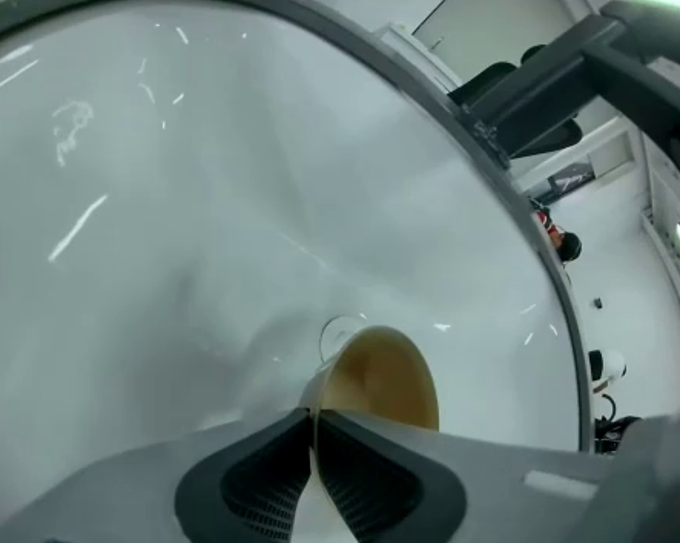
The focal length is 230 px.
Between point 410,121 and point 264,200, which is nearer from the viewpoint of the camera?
point 410,121

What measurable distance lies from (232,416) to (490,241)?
245 millimetres

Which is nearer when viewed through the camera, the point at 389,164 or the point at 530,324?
the point at 389,164

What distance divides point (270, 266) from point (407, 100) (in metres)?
0.146

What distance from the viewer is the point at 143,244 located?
0.385 ft

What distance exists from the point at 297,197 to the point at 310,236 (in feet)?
0.112

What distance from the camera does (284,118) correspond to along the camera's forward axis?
0.431ft

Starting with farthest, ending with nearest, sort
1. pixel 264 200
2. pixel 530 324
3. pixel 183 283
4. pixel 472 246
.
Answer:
pixel 530 324 > pixel 472 246 > pixel 264 200 > pixel 183 283

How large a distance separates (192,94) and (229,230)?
9.3 cm

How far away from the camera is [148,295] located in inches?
4.55

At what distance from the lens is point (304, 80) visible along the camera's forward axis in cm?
11.8

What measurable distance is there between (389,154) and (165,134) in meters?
0.143

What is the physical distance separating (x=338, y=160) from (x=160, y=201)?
121 mm

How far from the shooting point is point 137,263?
114mm

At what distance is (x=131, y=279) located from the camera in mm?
110

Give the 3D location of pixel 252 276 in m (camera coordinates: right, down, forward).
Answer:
(-0.064, 0.003, 0.163)

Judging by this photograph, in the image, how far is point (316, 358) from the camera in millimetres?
174

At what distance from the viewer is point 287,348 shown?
0.535 ft

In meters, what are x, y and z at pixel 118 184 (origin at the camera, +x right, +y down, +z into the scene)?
(-0.136, -0.059, 0.105)

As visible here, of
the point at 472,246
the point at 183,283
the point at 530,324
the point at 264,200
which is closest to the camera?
the point at 183,283

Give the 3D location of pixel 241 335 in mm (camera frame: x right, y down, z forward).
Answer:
(-68, 44, 147)

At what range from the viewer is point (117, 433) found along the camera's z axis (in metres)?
0.079

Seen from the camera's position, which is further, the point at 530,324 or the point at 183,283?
the point at 530,324
